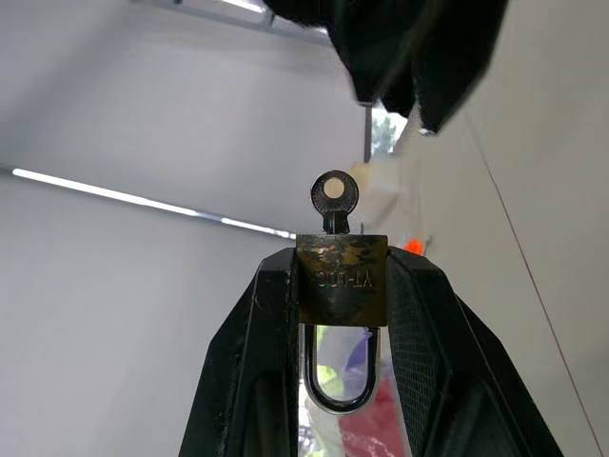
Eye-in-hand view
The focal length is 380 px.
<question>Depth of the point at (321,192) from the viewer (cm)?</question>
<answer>10.5 cm</answer>
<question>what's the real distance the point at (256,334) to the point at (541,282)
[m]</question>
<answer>0.275 m</answer>
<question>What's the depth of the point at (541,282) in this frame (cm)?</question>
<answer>27.1 cm</answer>
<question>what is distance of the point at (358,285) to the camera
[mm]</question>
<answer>95 mm</answer>
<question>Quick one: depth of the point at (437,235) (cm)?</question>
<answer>46.3 cm</answer>
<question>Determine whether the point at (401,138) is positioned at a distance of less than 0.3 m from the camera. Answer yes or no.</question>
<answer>no</answer>
